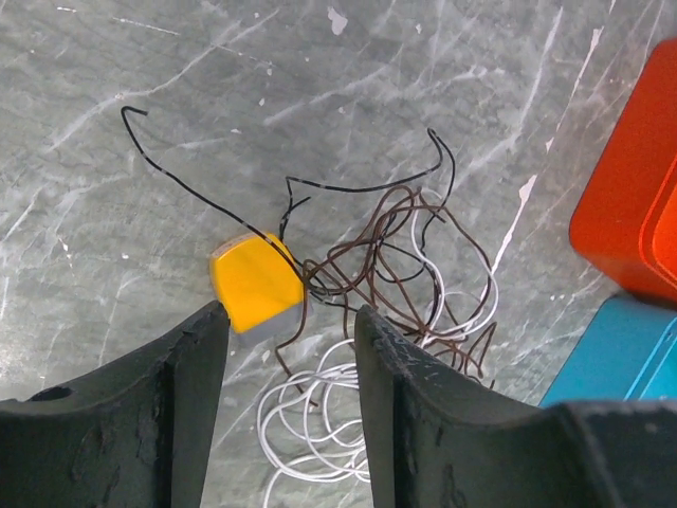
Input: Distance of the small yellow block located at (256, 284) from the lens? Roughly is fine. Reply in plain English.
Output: The camera is 228 mm from the small yellow block located at (256, 284).
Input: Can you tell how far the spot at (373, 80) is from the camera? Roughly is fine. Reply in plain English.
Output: About 263 mm from the camera.
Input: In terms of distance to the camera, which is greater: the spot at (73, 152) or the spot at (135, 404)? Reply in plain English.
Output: The spot at (73, 152), I'd say.
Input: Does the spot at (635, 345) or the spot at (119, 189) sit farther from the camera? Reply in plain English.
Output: The spot at (635, 345) is further away.
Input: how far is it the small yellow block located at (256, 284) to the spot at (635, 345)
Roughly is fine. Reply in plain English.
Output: The distance is about 298 mm.
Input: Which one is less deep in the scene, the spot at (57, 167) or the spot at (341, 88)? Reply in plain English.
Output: The spot at (57, 167), I think.
